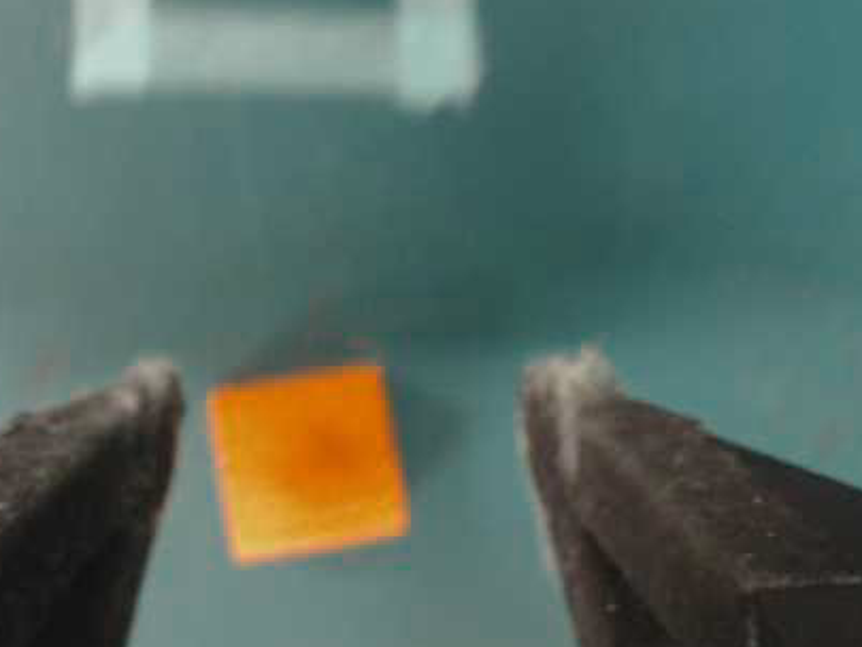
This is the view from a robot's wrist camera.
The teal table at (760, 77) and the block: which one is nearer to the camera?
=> the block
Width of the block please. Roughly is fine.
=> around 3 centimeters
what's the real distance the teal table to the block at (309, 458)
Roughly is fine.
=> around 10 centimeters
